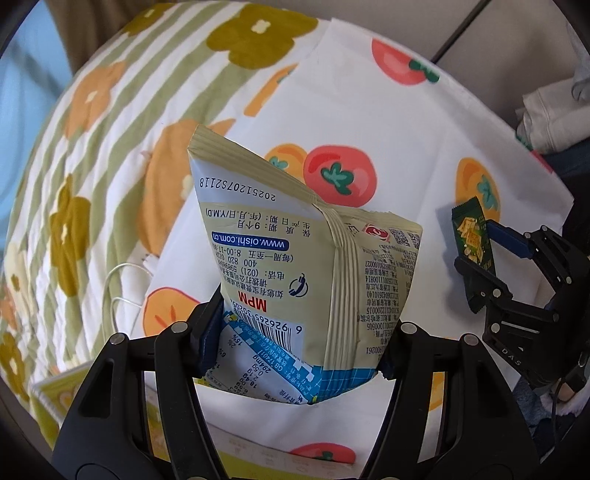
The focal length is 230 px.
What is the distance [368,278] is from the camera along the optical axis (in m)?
0.08

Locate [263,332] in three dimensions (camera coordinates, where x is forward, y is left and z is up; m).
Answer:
(0.075, 0.012, -0.038)

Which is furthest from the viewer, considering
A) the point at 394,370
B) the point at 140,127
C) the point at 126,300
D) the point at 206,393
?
the point at 140,127

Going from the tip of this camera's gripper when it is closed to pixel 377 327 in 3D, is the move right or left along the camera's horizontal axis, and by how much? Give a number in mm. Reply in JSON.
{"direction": "right", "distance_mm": 30}

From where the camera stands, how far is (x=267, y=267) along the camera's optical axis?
0.238ft

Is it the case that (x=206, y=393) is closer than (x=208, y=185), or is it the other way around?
(x=208, y=185)

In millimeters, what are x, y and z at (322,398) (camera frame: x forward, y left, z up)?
(66, -10, -62)

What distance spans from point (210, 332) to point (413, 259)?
8.6 cm

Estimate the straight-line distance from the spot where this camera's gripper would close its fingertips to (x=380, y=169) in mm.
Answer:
111

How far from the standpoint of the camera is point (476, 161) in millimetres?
166

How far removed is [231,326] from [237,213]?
1.80 inches

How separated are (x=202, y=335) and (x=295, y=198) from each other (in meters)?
0.06

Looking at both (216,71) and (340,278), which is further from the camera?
(216,71)

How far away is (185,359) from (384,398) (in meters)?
0.16

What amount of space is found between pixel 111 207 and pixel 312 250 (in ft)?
1.52

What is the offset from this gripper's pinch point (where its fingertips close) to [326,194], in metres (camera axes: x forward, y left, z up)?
(0.040, -0.023, 0.060)

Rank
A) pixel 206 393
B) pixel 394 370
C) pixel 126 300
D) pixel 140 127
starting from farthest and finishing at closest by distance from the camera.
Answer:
pixel 140 127
pixel 126 300
pixel 206 393
pixel 394 370

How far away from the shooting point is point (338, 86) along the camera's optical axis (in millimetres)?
175

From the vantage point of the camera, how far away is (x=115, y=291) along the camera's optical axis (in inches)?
12.60

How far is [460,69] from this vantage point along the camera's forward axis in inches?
15.96

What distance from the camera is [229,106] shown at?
1.212 ft

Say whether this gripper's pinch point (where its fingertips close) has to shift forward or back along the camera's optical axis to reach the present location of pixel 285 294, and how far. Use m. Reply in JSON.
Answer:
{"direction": "back", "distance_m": 0.059}

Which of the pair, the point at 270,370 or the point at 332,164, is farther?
the point at 332,164

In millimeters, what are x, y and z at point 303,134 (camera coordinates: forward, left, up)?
(176, -6, 77)

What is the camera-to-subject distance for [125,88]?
0.39m

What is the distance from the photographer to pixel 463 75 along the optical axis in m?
0.42
